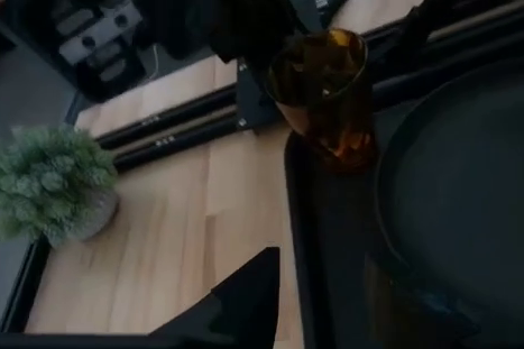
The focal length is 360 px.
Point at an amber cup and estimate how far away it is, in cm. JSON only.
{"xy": [319, 57], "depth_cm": 32.7}
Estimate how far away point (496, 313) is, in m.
0.26
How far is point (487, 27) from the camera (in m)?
0.37
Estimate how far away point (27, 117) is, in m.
2.81
